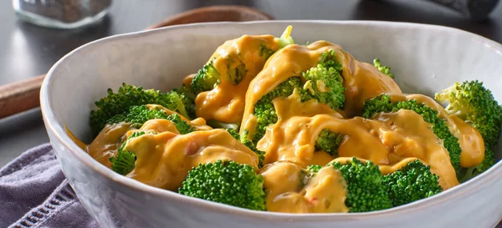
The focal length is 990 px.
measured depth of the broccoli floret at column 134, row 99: 43.7 cm
